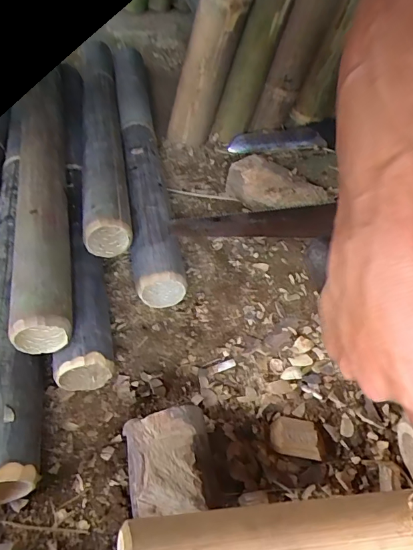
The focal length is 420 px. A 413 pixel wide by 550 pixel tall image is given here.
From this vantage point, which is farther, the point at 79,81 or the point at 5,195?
the point at 79,81

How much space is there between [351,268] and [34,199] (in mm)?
355

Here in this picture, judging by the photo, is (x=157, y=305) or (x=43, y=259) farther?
(x=157, y=305)

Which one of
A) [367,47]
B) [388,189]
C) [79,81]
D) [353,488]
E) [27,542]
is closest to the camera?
[388,189]

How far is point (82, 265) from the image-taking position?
473mm

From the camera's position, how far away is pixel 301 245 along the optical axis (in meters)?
0.596

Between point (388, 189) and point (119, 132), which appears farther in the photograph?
point (119, 132)

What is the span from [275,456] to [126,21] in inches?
39.06

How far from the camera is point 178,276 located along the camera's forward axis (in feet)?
1.572

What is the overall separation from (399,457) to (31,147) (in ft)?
1.797

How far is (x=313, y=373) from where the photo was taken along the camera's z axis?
46.8 cm

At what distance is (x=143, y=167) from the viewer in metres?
0.594

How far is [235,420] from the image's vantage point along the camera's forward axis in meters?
0.428

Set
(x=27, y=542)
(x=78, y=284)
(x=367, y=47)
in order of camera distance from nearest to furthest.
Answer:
(x=367, y=47)
(x=27, y=542)
(x=78, y=284)

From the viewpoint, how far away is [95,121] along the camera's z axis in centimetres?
62.1

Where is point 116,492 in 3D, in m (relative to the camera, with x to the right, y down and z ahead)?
(-0.079, 0.191, 0.369)

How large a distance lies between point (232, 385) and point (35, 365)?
0.202 m

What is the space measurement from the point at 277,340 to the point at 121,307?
19.2 centimetres

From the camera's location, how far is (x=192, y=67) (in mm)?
606

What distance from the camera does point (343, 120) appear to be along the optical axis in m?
0.279

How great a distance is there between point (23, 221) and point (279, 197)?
0.351m

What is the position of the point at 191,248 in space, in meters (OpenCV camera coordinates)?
(-0.021, -0.037, 0.585)

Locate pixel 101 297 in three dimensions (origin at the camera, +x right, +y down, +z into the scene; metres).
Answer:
(-0.117, 0.025, 0.466)
